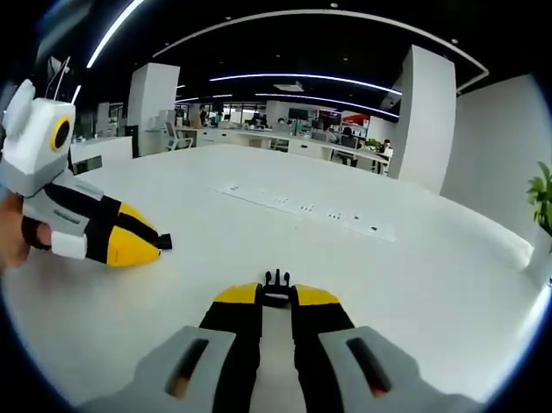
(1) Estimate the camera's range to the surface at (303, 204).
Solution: 11.7 inches.
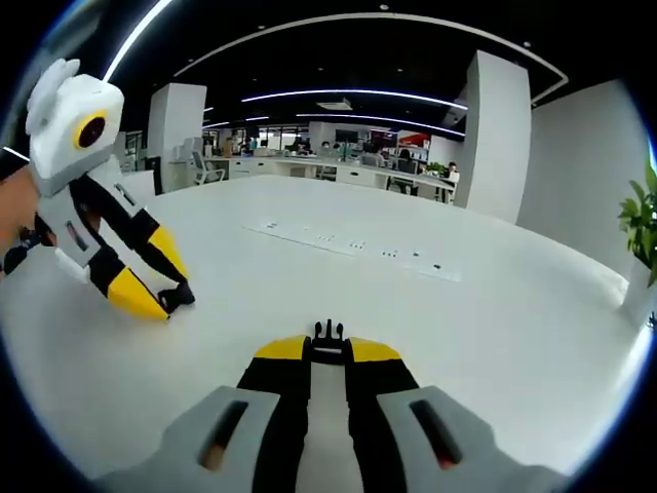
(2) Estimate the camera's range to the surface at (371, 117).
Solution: 172.7 inches.
